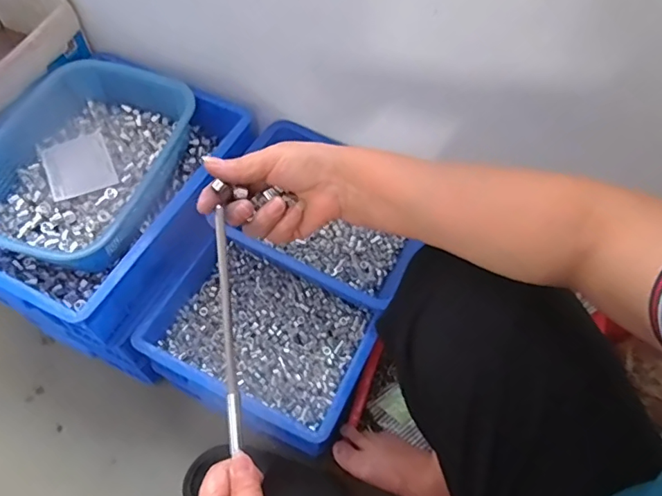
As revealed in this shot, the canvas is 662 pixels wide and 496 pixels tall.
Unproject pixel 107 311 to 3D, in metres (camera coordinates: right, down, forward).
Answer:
(-0.295, 0.084, 0.675)

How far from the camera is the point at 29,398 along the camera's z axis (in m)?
0.866

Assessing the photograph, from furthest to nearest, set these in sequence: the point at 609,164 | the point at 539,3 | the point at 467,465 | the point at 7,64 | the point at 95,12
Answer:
the point at 95,12, the point at 7,64, the point at 609,164, the point at 539,3, the point at 467,465

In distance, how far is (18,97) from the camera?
75.3cm

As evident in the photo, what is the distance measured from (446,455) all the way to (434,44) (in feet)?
1.529

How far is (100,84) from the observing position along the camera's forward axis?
2.684 ft

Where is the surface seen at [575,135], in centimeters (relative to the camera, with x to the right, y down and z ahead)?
(30.2, -13.9, 63.1)

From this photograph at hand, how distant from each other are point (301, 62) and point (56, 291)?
46.8 cm

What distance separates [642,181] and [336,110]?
16.33 inches

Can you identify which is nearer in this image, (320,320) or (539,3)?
(539,3)

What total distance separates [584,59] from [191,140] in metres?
0.584

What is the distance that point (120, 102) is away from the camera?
842 mm

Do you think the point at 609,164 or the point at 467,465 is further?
the point at 609,164

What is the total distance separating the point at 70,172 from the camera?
0.746 metres

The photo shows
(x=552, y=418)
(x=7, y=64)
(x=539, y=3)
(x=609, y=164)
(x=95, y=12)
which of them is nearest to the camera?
(x=552, y=418)

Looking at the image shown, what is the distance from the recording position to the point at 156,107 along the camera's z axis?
83.4 cm

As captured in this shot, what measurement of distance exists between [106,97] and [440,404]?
716 millimetres

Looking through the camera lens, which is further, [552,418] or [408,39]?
[408,39]

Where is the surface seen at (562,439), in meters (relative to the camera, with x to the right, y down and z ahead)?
(0.172, 0.142, 0.380)

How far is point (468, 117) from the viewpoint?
68.5 centimetres

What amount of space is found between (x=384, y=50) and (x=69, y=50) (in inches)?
20.65

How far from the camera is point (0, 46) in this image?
91.4 centimetres

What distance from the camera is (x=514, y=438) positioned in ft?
1.293
